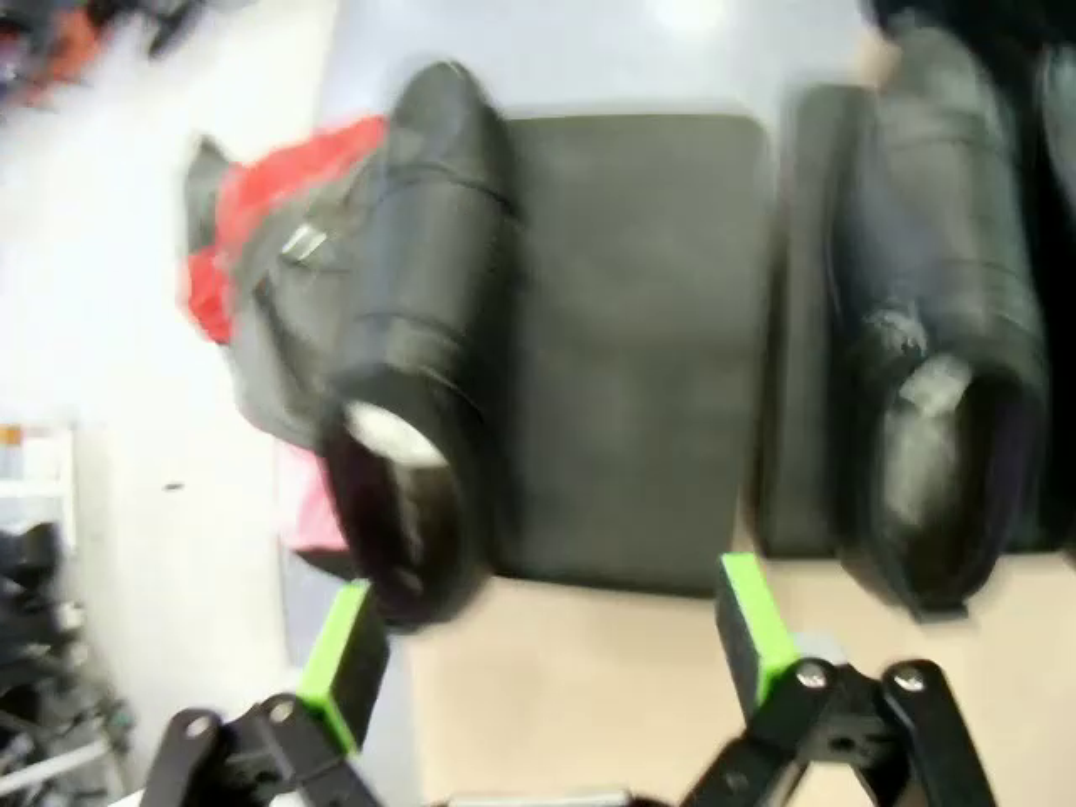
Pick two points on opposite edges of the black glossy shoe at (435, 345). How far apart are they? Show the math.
Physical size ~ 6.2 cm
Edges: (340, 340), (491, 348)
Size in the image = sqrt((491 - 340)**2 + (348 - 340)**2) = 151 px
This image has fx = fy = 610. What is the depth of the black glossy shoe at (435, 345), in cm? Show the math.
Distance from the camera = focal length * physical size / size in the image = 610 * 6.2 / 151 = 25.0 cm
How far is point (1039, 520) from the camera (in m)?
0.25
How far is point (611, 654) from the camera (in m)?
0.38
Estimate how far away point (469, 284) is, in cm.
24.7
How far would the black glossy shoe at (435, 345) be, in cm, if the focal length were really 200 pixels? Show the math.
Distance from the camera = focal length * physical size / size in the image = 200 * 6.2 / 151 = 8.2 cm
